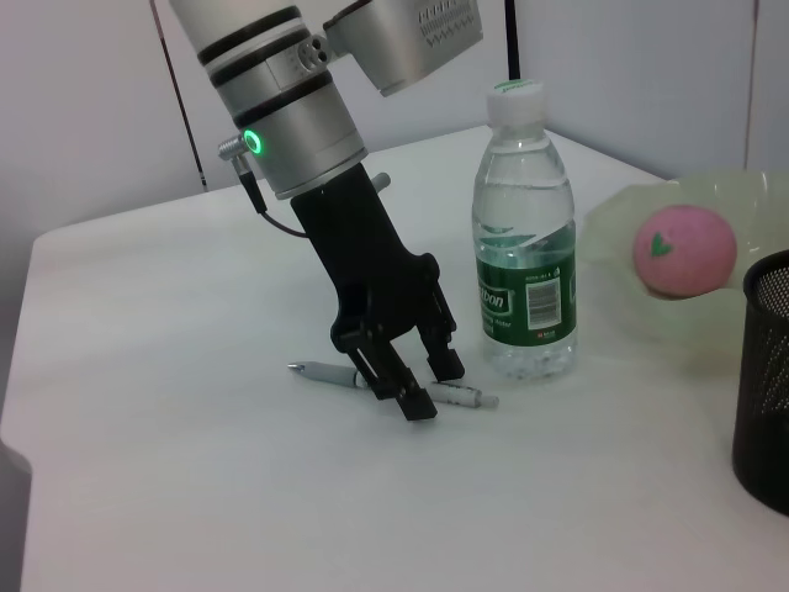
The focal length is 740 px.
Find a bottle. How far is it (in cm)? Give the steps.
Pixel: (527, 247)
Opposite edges: (515, 80), (532, 377)
Size in the image = √((532 - 515)² + (377 - 80)²) = 297 px
True size ≈ 17.8 cm
Distance from the camera = focal length × true size / size in the image = 740 × 17.8 / 297 = 44.4 cm
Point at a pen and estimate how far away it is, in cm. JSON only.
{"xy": [323, 371], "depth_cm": 51.1}
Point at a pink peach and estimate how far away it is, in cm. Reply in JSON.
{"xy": [684, 250], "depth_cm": 50.4}
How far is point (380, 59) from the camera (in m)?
0.359
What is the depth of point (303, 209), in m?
0.393
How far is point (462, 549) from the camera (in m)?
0.363
